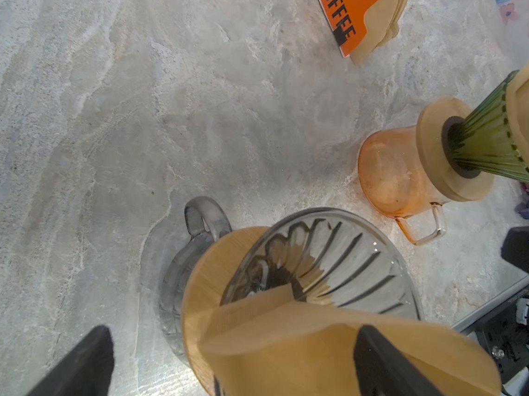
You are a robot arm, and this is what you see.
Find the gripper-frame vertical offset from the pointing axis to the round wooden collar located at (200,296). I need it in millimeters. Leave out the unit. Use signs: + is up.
-57
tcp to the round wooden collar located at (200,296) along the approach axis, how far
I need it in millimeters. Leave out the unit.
67
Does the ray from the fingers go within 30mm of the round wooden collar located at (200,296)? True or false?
False
